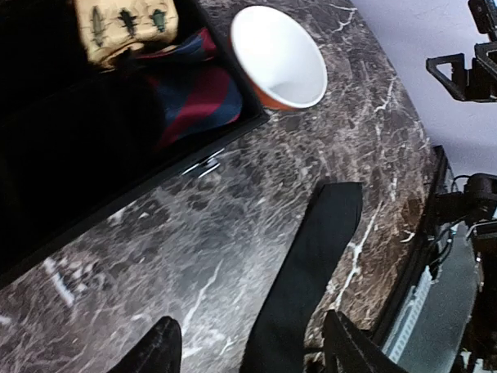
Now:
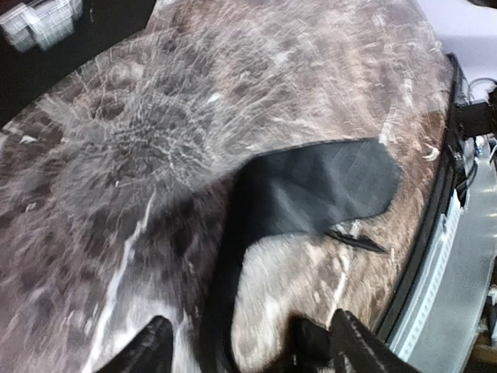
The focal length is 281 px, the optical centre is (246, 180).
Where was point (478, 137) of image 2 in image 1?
[453, 222]
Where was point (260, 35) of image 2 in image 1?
[293, 154]
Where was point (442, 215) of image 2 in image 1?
[413, 287]
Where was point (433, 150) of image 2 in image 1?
[410, 234]
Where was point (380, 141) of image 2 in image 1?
[366, 230]
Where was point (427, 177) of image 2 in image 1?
[402, 257]
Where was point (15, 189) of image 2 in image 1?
[131, 248]
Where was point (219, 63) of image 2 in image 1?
[266, 176]
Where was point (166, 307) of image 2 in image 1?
[218, 333]
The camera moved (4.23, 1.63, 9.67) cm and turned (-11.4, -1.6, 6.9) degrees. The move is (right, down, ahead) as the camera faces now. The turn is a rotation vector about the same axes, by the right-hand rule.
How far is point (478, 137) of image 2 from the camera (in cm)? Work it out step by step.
Same point in image 1: (453, 222)
Lens distortion: too large to triangulate
Estimated depth ≈ 41.1 cm
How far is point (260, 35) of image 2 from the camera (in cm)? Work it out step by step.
Same point in image 1: (293, 154)
Lens distortion: too large to triangulate
Estimated depth ≈ 19.6 cm
